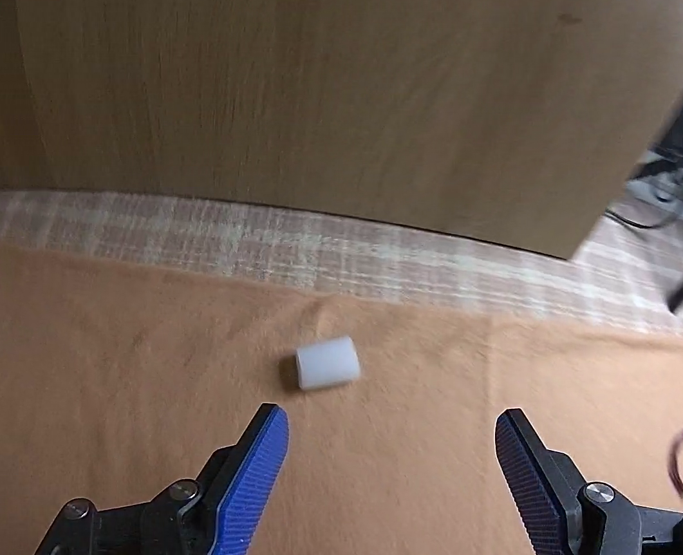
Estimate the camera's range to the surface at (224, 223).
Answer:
23.6 centimeters
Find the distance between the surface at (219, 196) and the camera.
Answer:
23.4 centimeters
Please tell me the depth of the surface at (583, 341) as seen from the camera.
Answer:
22.2 centimeters
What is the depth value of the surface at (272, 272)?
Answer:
22.5 centimeters
